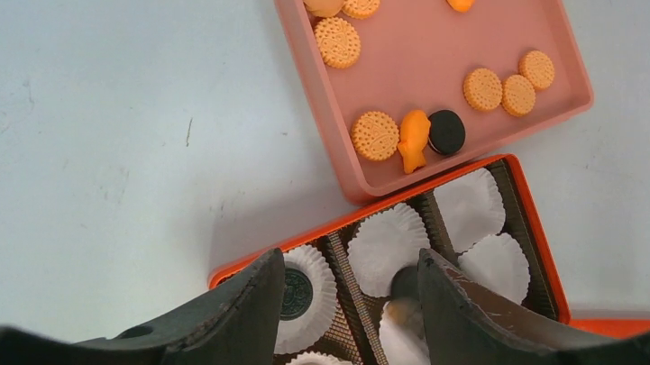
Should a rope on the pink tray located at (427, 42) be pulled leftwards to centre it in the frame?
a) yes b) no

a

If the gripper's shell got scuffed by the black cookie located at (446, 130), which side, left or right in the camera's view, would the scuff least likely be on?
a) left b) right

a

